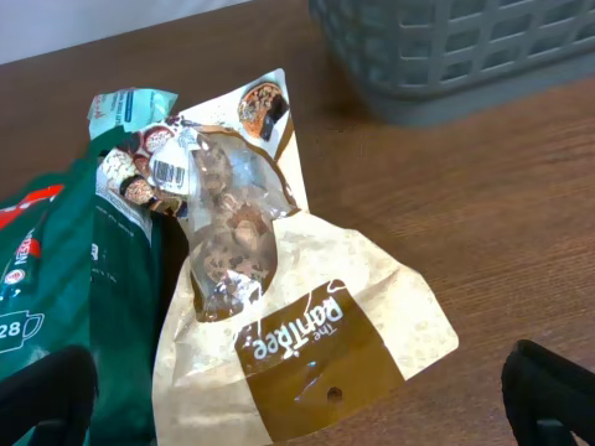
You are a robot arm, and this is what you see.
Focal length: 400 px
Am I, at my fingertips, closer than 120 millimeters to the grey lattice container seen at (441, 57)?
no
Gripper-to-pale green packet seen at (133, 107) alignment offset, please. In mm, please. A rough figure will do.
147 millimeters left; 13 millimeters up
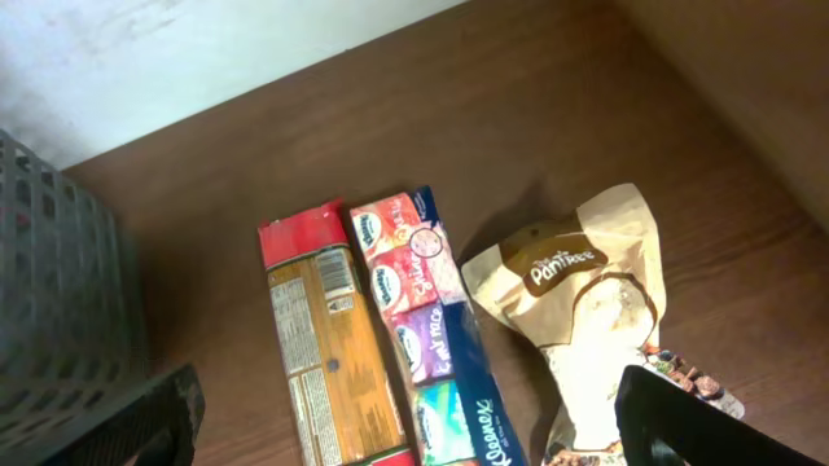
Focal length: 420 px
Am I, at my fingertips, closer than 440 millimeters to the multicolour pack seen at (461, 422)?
yes
